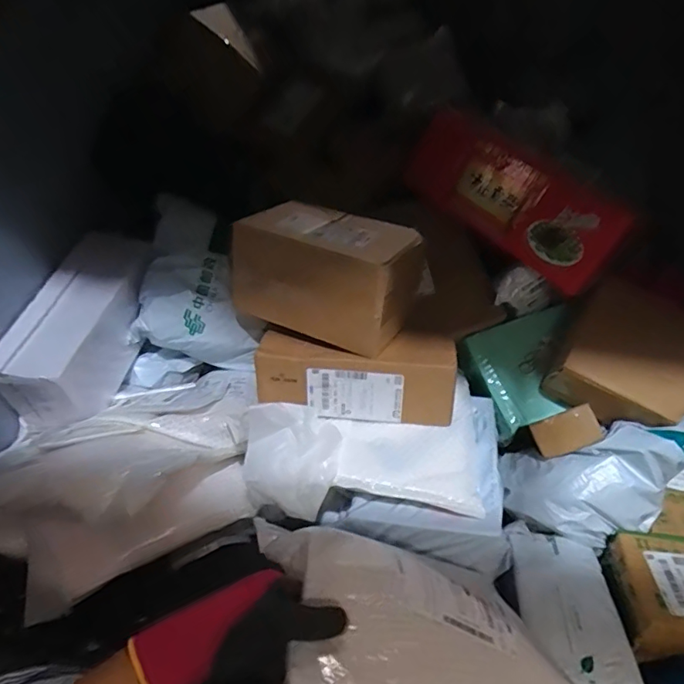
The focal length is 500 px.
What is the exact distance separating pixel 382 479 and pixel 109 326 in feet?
1.47

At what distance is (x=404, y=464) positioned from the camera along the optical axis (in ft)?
2.08

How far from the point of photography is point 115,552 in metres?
0.58

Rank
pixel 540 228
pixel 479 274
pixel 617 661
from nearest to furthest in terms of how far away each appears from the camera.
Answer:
pixel 617 661 < pixel 540 228 < pixel 479 274

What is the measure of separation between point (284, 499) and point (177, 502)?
0.13m

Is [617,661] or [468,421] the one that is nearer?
[617,661]

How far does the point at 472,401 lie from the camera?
0.76 metres

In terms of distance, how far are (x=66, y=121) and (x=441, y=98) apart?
689mm

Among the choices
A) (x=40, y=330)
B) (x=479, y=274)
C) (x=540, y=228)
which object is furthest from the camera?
(x=479, y=274)

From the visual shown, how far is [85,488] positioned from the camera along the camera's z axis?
518 millimetres

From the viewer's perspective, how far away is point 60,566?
1.870 feet

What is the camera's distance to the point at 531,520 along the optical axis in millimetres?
671

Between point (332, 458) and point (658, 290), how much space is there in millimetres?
611

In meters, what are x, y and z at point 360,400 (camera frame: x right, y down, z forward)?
(0.025, 0.079, 0.683)

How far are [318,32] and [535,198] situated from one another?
1.877 ft

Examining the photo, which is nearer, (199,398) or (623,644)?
(623,644)

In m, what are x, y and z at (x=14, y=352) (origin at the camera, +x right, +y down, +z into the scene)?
(-0.407, 0.013, 0.627)

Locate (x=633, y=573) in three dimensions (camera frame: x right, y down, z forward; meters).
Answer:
(0.341, 0.271, 0.591)

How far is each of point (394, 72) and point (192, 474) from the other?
31.77 inches

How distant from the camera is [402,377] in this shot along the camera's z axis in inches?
25.87

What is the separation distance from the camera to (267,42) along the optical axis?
0.93 m

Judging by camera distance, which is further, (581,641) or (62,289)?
(62,289)

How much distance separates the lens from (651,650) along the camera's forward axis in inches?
22.08
